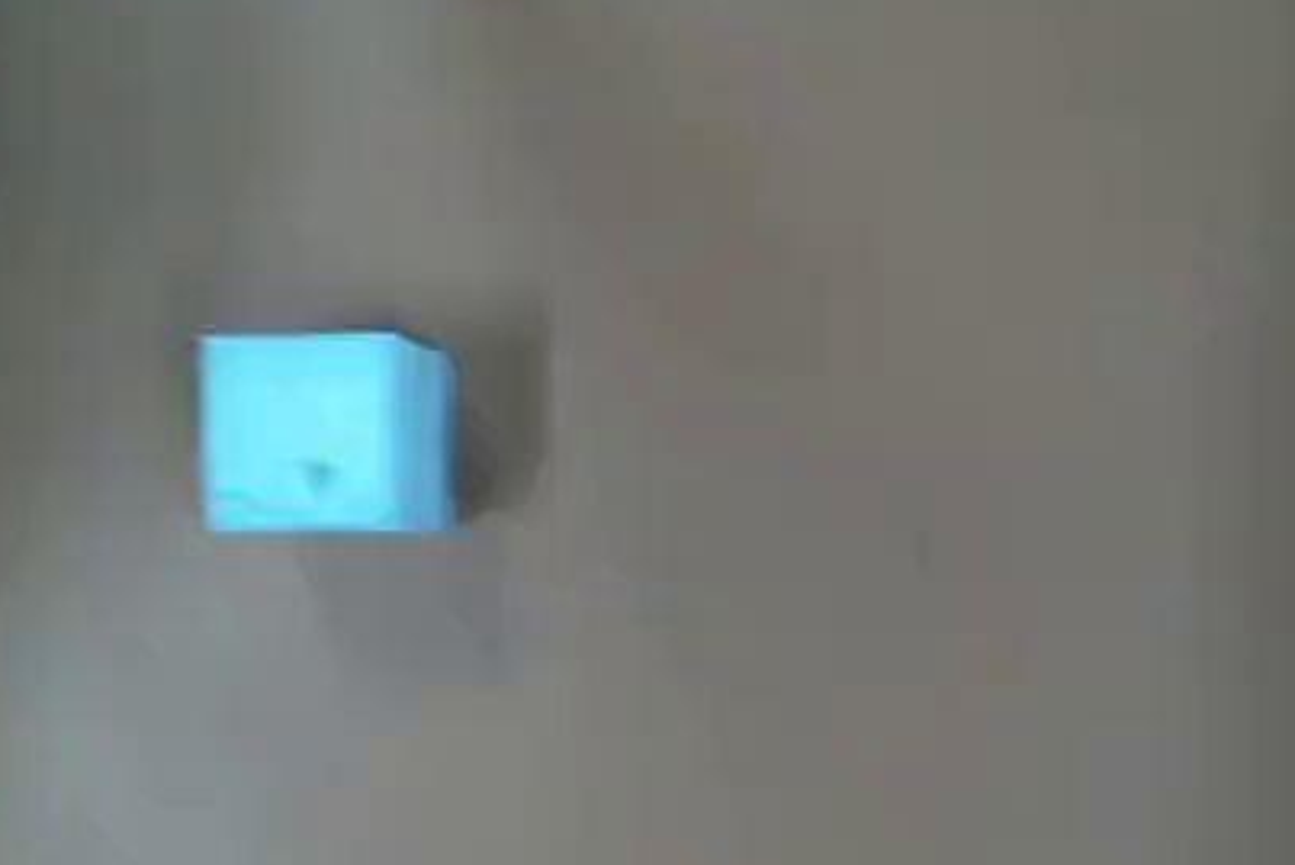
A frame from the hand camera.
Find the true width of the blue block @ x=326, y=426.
7.9 centimeters.

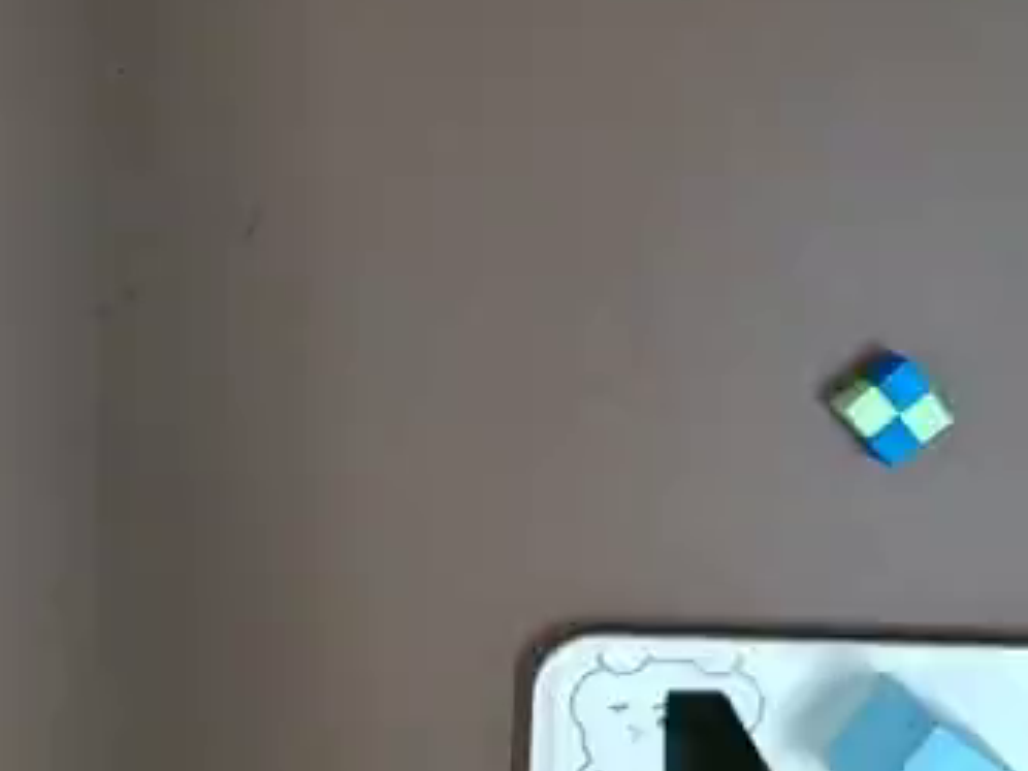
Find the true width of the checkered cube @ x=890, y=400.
4.8 centimeters.

